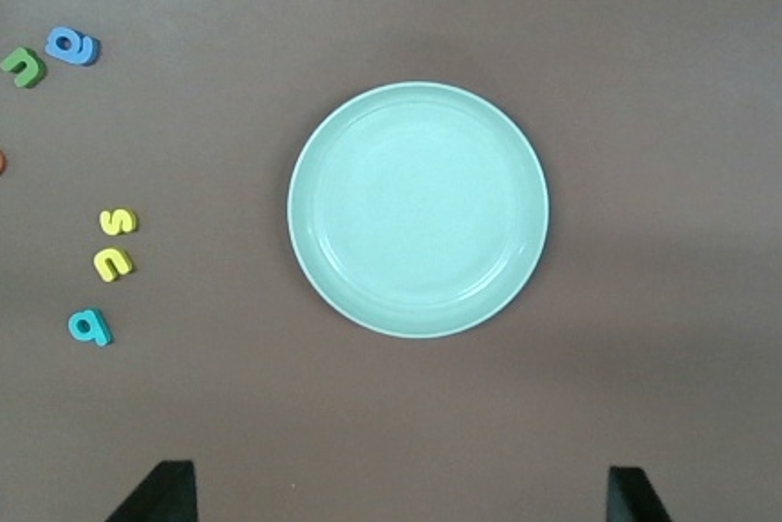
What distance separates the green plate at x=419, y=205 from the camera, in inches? 21.8 inches.
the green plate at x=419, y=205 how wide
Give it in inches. 7.9 inches.
